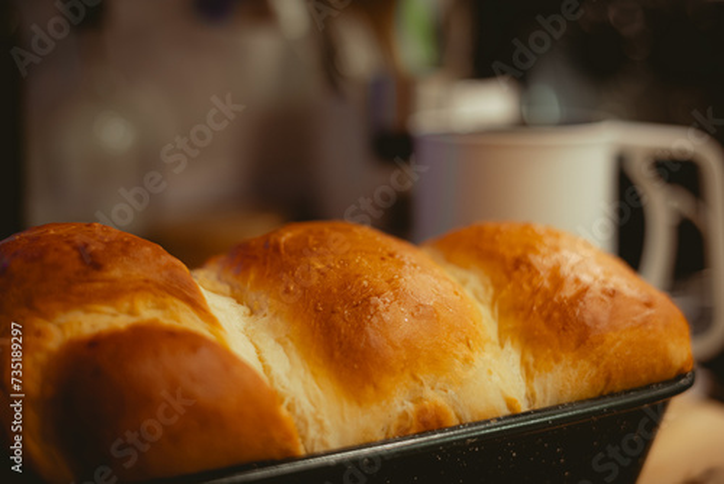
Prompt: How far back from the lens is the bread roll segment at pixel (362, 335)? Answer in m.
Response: 0.272

